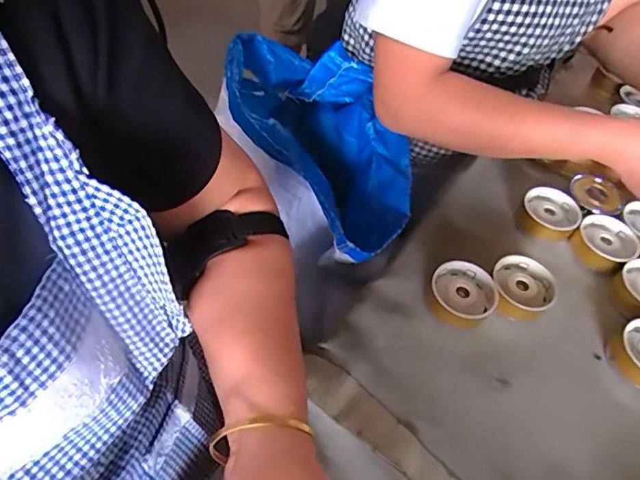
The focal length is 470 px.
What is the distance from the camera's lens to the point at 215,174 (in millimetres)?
333

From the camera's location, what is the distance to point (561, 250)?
1.853 ft

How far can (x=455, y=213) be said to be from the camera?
0.598m

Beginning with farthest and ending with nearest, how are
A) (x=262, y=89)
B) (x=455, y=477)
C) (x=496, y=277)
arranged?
(x=262, y=89) → (x=496, y=277) → (x=455, y=477)

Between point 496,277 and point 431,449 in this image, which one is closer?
point 431,449

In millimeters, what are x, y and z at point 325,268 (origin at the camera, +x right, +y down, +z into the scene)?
(8, 39, 649)

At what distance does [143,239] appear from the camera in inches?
9.43

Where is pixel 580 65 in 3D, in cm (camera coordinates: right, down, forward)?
(45.3, -30.2, 81.3)

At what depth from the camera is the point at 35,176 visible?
0.686 ft

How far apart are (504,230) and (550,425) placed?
9.29 inches

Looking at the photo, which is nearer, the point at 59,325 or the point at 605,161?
the point at 59,325

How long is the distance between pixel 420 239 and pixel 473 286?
3.20 inches

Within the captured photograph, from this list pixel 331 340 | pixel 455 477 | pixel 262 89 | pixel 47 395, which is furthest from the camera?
pixel 262 89

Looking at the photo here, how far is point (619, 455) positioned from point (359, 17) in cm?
51.3

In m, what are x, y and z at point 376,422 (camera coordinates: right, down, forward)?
(0.050, 0.163, 0.418)

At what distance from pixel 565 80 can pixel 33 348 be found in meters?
0.929

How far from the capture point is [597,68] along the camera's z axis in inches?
30.74

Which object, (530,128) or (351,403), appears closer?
(351,403)

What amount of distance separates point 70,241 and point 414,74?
39.6cm

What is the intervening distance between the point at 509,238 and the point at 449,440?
10.45 inches

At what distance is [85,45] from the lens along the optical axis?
21.7 cm

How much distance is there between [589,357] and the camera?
494 millimetres

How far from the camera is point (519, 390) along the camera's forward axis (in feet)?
1.518
